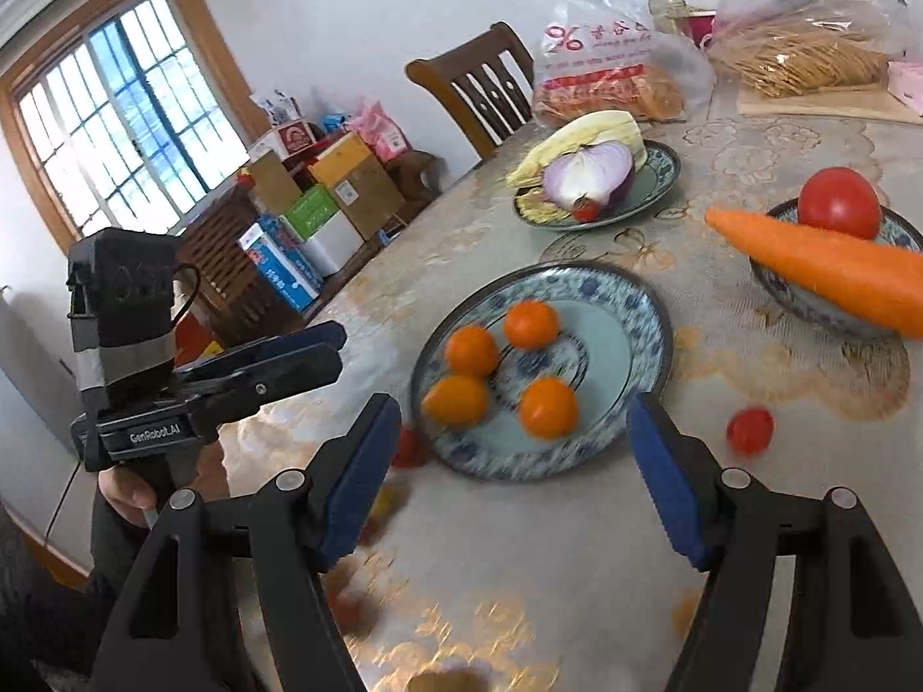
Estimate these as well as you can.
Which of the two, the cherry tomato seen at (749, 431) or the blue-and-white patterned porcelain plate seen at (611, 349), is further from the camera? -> The blue-and-white patterned porcelain plate.
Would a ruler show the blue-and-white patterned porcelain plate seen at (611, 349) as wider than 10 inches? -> No.
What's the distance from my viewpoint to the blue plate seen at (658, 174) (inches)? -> 14.7 inches.
